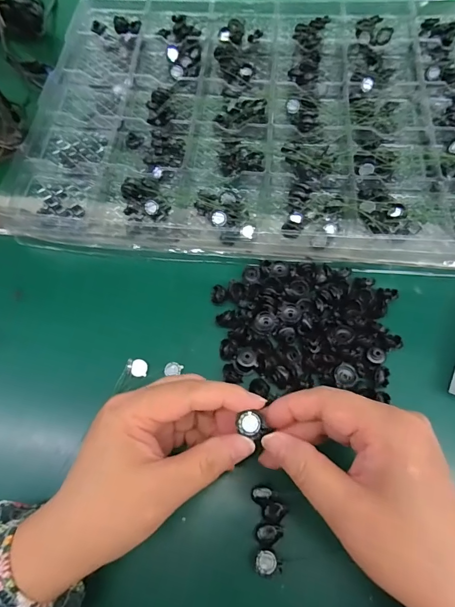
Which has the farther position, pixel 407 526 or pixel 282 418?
pixel 282 418

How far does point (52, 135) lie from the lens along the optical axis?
0.361 m

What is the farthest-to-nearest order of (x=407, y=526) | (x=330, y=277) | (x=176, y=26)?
1. (x=176, y=26)
2. (x=330, y=277)
3. (x=407, y=526)

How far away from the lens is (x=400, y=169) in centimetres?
33.8

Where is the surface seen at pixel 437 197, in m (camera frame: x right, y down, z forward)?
(0.175, -0.087, 0.311)

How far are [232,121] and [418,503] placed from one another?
0.340 metres

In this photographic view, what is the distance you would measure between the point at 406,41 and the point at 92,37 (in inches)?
13.25

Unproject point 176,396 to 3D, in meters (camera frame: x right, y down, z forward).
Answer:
(-0.026, 0.048, 0.195)

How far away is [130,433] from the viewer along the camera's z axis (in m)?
0.186

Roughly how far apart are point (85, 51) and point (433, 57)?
365mm

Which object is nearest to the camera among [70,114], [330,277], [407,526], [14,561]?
[407,526]

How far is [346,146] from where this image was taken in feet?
1.098

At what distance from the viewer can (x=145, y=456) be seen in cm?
18.8

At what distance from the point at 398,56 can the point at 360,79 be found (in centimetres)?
5.3

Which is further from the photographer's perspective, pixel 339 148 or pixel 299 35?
pixel 299 35

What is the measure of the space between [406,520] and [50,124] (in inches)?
16.26

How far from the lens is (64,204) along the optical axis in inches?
13.02

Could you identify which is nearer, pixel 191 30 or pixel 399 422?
pixel 399 422

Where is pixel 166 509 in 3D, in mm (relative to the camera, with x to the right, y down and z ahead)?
(-30, 101, 183)

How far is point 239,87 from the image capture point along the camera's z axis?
0.384 m

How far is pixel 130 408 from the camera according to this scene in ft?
0.632

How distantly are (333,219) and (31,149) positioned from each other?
11.23 inches

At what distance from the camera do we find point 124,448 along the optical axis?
184 millimetres
